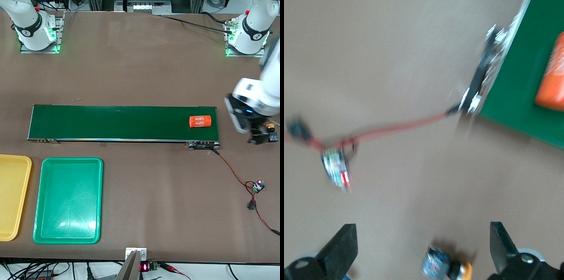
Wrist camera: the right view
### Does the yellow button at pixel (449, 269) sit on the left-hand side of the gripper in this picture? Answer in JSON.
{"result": false}

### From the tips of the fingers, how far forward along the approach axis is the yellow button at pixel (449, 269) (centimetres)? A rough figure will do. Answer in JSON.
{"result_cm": 19}

